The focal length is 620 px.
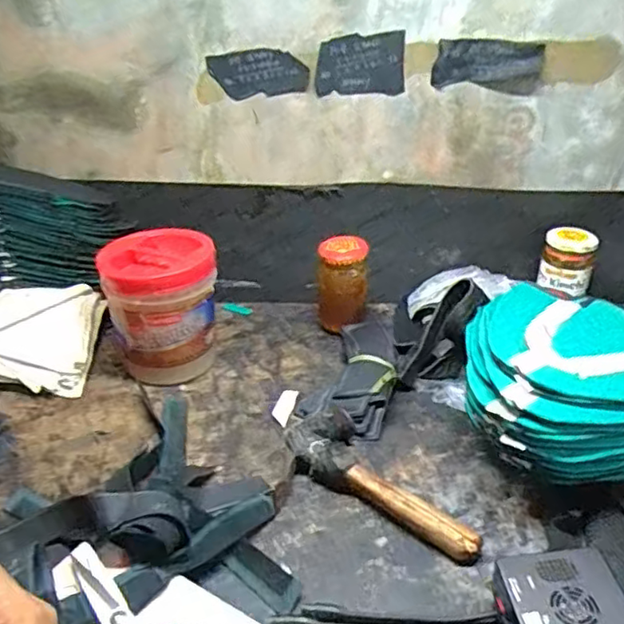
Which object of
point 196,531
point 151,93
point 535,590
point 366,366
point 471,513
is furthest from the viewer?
point 151,93

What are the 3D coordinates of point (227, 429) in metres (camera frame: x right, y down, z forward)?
(-0.086, 0.120, 0.632)

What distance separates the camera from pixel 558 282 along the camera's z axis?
786mm

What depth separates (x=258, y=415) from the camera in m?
0.648

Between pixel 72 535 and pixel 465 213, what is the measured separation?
23.44 inches

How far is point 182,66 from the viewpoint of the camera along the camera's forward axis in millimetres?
733

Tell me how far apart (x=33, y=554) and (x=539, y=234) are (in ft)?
2.225

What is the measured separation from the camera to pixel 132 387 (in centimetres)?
68.1

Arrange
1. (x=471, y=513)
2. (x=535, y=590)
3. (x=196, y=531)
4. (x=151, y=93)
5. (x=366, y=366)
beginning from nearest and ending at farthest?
(x=535, y=590) < (x=196, y=531) < (x=471, y=513) < (x=366, y=366) < (x=151, y=93)

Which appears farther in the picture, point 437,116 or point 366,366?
point 437,116

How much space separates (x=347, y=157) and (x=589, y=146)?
0.306m

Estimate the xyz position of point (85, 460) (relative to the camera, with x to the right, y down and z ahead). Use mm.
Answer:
(-214, 140, 588)

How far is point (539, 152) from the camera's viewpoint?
0.788 metres

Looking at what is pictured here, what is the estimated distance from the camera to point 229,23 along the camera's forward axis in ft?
2.327

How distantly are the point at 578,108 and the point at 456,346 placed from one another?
0.339 m

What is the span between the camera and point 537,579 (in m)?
0.432

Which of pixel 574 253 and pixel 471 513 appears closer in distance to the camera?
pixel 471 513

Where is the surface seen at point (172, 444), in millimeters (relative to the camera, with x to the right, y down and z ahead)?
(-135, 129, 605)

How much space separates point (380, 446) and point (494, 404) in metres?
0.147

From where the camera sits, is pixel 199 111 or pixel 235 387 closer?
pixel 235 387

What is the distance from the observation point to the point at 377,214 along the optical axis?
2.709 feet

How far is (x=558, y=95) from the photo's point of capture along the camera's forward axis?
74.7cm

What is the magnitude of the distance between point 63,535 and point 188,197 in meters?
0.448
